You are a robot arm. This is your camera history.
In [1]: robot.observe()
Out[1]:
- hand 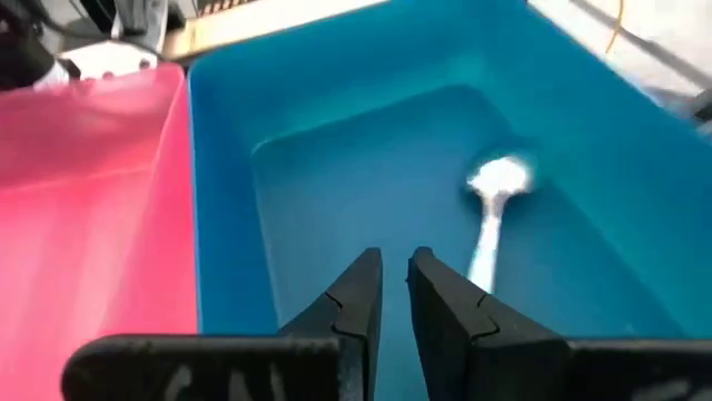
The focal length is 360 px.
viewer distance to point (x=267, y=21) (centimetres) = 35.3
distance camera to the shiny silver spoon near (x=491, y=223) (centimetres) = 18.7
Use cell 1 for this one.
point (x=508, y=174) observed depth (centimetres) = 20.0
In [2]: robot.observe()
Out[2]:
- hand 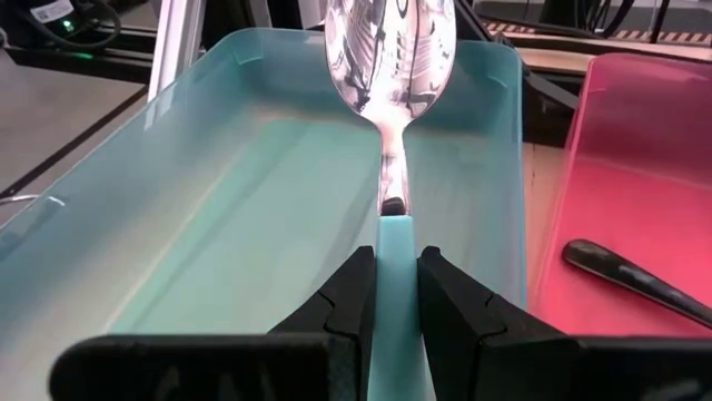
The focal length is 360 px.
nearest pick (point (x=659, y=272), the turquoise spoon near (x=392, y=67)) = turquoise spoon near (x=392, y=67)
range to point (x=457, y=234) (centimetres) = 19.5
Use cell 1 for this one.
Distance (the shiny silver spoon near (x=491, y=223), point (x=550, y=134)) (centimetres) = 6.3
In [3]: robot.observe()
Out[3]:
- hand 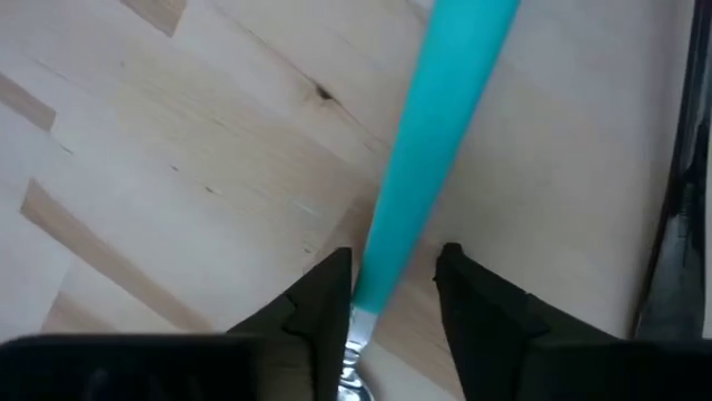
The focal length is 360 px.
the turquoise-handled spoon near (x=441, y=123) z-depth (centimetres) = 7.8
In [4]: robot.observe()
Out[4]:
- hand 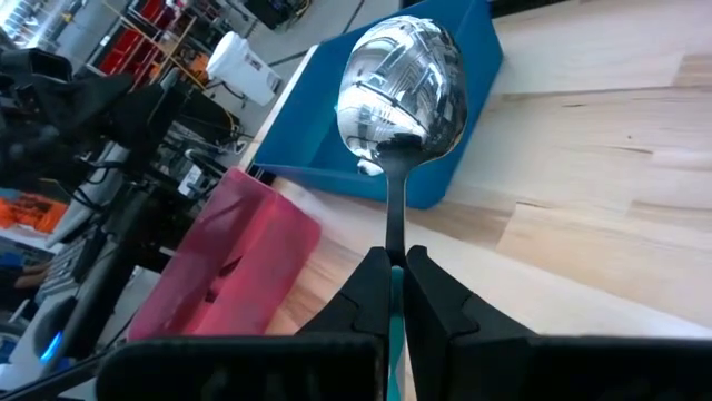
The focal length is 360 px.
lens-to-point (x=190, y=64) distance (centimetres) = 364.2
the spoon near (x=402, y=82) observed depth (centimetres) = 10.3
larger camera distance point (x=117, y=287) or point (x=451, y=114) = point (x=117, y=287)
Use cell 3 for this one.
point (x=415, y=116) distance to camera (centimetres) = 8.0
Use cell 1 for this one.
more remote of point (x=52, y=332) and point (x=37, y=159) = point (x=37, y=159)
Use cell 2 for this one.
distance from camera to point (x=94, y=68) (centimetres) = 34.8
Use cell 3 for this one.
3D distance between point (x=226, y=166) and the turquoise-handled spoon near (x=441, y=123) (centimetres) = 6.4
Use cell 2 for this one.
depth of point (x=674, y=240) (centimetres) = 18.8
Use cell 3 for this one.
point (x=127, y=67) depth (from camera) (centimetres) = 10.4
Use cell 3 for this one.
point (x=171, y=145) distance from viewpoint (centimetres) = 10.8
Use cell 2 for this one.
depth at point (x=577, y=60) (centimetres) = 31.3
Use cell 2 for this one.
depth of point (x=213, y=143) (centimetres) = 24.2
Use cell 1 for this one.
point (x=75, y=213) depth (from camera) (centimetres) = 24.0
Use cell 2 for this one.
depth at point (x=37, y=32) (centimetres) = 34.6
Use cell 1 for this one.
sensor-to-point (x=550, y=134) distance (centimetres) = 20.1
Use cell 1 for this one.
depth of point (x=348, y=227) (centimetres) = 20.4
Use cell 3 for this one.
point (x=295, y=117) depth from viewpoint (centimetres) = 9.9
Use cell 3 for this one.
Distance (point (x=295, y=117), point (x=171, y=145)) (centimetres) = 4.0
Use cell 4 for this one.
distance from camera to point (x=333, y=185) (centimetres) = 35.3
